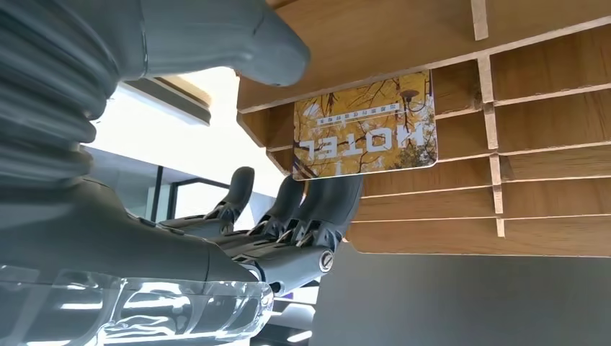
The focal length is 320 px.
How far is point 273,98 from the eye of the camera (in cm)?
13.6

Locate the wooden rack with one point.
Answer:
(504, 181)

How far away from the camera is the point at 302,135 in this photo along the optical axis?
0.132 meters

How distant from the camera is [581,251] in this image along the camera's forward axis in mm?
171

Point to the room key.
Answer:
(366, 126)

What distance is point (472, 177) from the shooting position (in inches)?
6.31

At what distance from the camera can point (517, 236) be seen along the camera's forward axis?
0.608 ft

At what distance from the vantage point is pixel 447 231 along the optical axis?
0.668 ft

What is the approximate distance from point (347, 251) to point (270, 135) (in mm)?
219

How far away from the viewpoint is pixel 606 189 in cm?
15.1

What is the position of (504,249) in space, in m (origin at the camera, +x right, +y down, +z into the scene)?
(0.117, 0.046, 0.187)

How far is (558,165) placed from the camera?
139mm

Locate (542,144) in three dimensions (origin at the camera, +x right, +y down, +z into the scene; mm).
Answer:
(94, -10, 126)
